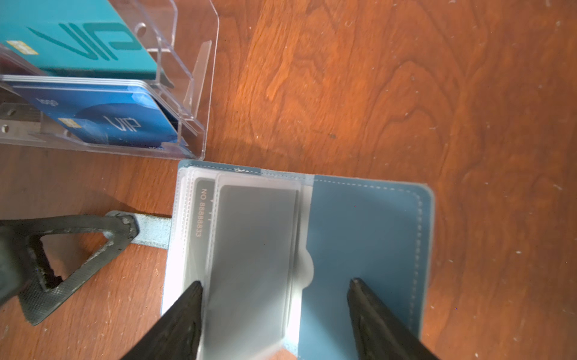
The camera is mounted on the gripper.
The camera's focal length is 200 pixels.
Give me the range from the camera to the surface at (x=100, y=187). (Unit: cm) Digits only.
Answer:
16.1
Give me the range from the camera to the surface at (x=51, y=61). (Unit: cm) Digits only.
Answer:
11.8
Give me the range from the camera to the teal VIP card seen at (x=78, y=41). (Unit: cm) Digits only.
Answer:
10.3
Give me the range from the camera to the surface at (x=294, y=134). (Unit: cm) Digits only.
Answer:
14.2
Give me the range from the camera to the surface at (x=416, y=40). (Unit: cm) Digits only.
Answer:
13.5
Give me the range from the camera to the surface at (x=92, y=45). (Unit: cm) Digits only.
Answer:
10.5
